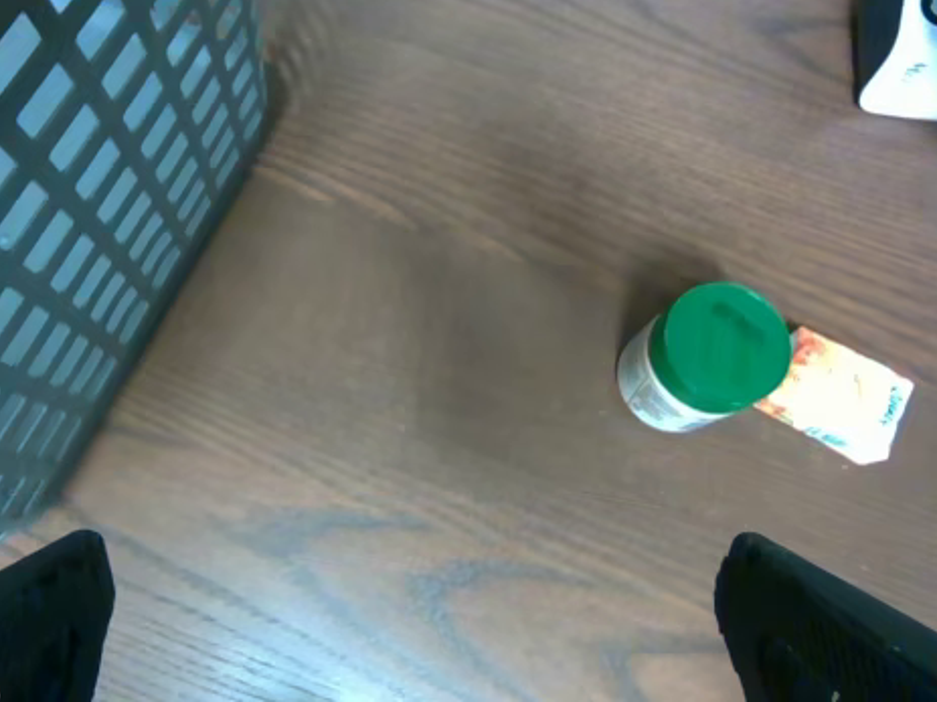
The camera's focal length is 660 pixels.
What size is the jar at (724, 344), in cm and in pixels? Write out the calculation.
True size ≈ 9.5 cm
Edge pixels: (640, 418), (770, 305)
Size in pixels = √((770 − 640)² + (418 − 305)²) = 172 px
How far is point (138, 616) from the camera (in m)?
0.369
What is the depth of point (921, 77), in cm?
43.8
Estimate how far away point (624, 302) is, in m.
0.428
